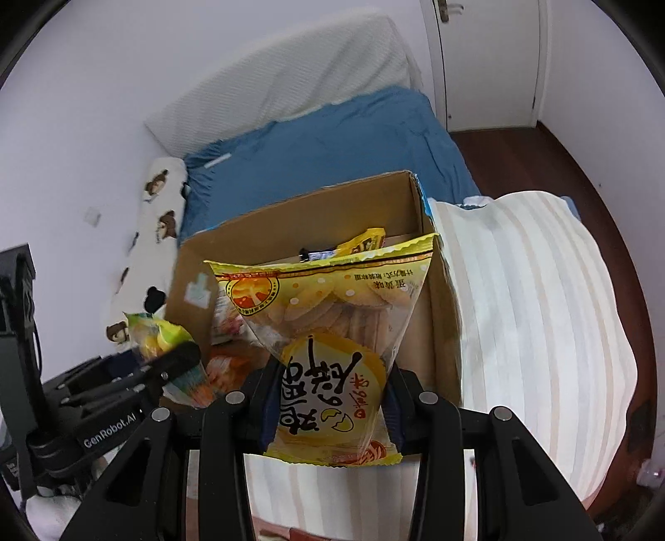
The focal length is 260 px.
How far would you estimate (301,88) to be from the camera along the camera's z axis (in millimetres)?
1044

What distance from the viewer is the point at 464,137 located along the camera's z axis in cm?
120.3

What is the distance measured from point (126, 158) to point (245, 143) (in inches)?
29.17

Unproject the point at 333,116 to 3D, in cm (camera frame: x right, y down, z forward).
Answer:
(1.4, -76.6, 102.4)

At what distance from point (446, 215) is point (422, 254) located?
27.5cm

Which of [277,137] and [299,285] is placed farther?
[277,137]

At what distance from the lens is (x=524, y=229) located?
261 mm

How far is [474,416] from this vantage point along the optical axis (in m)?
0.067

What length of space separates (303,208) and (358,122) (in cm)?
88.5

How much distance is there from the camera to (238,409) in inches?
2.80

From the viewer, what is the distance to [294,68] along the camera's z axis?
0.938 meters

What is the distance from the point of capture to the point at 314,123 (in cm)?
106.2

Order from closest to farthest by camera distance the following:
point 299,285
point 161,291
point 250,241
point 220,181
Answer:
point 299,285, point 250,241, point 161,291, point 220,181

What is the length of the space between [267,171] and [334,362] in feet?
3.647

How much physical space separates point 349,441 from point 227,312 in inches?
12.94

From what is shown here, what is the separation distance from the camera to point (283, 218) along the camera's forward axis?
0.309 metres

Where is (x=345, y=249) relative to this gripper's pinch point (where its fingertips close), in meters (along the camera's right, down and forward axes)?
(0.018, -0.078, 0.206)

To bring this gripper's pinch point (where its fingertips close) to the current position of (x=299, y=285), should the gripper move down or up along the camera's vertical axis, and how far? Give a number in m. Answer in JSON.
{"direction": "up", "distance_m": 0.035}

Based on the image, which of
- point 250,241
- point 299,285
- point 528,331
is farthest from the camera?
point 250,241

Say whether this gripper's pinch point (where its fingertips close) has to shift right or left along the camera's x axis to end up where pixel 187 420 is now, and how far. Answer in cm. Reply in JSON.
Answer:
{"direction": "left", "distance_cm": 4.9}

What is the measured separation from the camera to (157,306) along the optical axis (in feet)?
2.808

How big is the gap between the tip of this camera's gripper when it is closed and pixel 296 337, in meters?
0.039

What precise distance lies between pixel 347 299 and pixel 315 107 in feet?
4.631

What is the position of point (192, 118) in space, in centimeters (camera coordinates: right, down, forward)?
(-83.5, -97.6, 115.2)

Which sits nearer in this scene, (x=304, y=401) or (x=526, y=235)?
(x=304, y=401)

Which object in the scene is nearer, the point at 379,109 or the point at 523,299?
the point at 523,299

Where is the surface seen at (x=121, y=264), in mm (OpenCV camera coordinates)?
(-1023, -79, 944)
